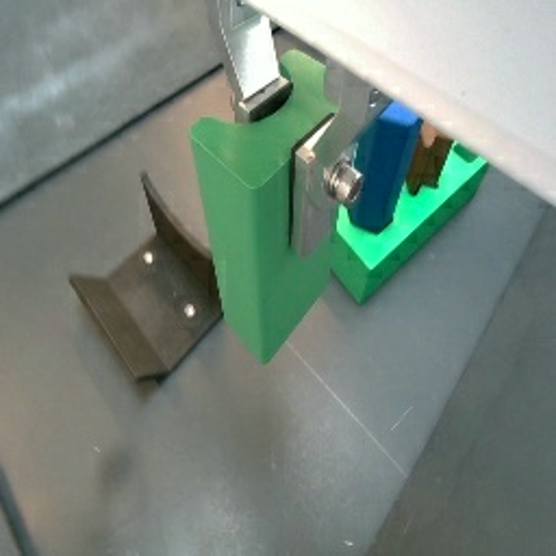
Relative to the camera, point (111, 437) sits at a depth of 31 centimeters.
The distance from the camera to point (57, 272) comes out to 39 centimeters.
Between point (320, 489) and point (133, 411), the distance is 18 centimeters.
Point (352, 187) has a depth from the camera of 11 centimeters.
Point (320, 489) has a depth from the camera of 29 centimeters.
The camera sees point (474, 161) at a depth of 41 centimeters.
